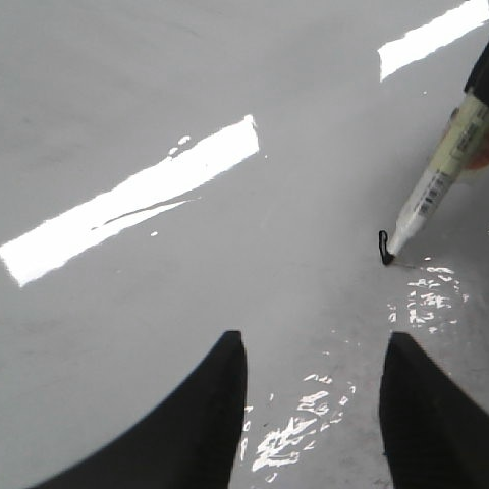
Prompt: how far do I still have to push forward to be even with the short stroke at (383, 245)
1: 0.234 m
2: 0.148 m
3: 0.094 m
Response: 2: 0.148 m

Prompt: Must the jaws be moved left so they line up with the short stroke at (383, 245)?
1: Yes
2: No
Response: 2: No

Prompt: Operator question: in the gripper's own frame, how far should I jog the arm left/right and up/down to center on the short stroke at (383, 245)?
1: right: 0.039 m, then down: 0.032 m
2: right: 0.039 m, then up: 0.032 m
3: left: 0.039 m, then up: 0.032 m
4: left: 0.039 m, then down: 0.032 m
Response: 1: right: 0.039 m, then down: 0.032 m

